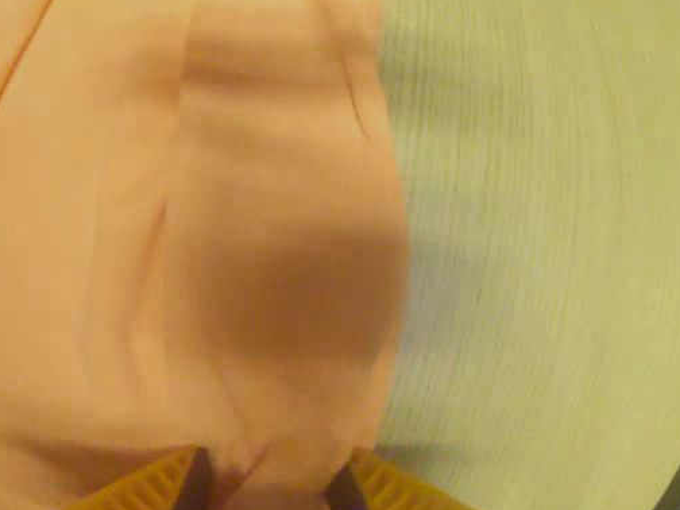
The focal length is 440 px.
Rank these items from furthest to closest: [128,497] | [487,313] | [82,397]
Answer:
1. [487,313]
2. [82,397]
3. [128,497]

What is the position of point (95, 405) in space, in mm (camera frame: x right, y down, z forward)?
(-72, 52, 107)

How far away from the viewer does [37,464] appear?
102 millimetres

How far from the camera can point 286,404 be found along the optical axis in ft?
0.388

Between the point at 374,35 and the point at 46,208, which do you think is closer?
the point at 46,208

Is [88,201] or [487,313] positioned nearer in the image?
[88,201]

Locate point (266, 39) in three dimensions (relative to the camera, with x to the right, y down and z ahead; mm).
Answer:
(-21, -80, 124)

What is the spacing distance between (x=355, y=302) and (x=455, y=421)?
0.057 metres

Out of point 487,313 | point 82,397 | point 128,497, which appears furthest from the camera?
point 487,313

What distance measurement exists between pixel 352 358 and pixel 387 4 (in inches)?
5.85

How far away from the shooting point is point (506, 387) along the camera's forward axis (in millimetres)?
134

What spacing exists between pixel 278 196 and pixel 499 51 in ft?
0.382

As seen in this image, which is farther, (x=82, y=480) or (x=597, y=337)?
(x=597, y=337)

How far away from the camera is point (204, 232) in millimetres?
117

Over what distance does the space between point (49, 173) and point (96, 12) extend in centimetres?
7.3

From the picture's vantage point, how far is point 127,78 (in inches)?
4.61

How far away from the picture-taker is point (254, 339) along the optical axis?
118 mm

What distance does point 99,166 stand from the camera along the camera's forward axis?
0.374 ft

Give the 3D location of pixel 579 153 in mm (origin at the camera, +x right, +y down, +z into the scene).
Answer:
(97, -46, 150)

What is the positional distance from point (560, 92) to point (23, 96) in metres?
0.205

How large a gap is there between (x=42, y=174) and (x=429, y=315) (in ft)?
0.433

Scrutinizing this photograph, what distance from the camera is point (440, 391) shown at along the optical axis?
0.130 metres

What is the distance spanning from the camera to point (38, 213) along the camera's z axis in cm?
10.9
